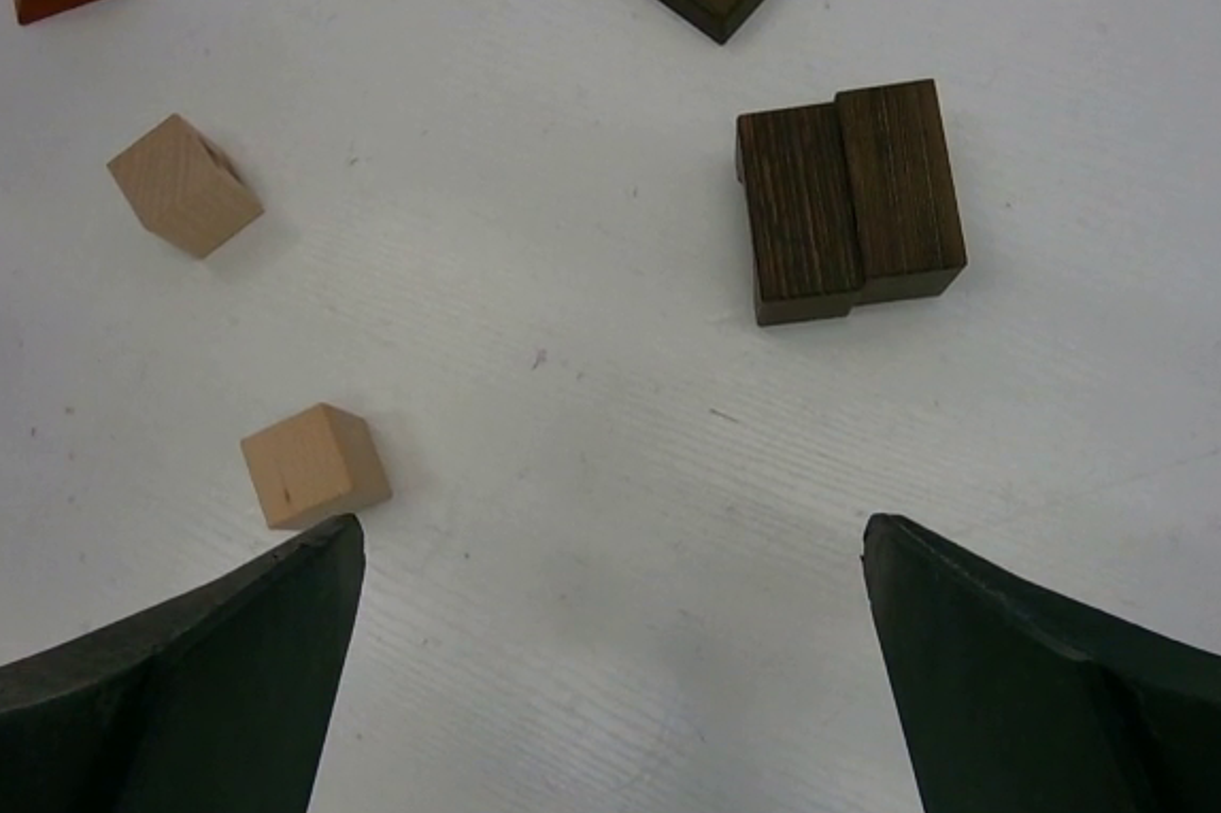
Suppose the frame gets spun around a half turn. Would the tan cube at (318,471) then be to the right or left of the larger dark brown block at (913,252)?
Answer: Right
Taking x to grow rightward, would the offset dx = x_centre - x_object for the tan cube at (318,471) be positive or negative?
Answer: Positive
